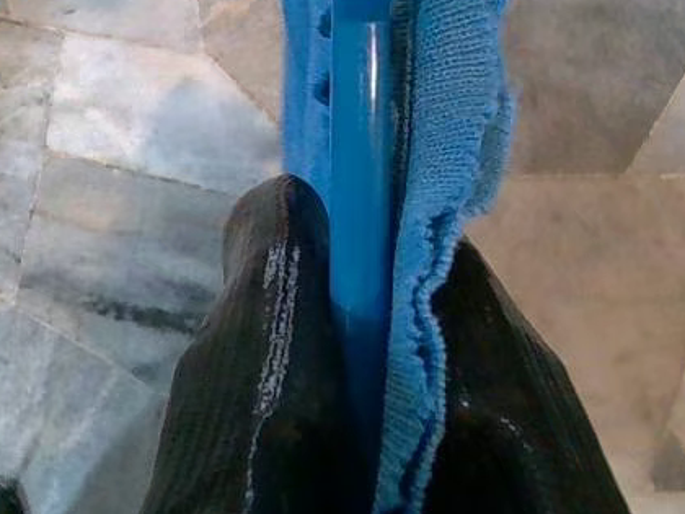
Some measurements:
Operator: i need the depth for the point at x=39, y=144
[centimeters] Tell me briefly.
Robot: Close to 70.8 cm.
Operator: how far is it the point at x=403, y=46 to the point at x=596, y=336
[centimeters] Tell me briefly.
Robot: Just about 67.1 cm.
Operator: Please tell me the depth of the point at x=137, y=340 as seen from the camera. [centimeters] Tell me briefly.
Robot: It's about 67.5 cm away.
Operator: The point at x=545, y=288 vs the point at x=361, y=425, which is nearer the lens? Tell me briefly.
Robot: The point at x=361, y=425 is closer to the camera.
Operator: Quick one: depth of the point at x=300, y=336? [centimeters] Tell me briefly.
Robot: Depth: 6.2 cm.
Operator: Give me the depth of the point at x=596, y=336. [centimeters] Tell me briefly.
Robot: It's about 69.1 cm away.
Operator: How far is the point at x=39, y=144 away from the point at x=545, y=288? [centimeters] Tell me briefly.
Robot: About 56.9 cm apart.
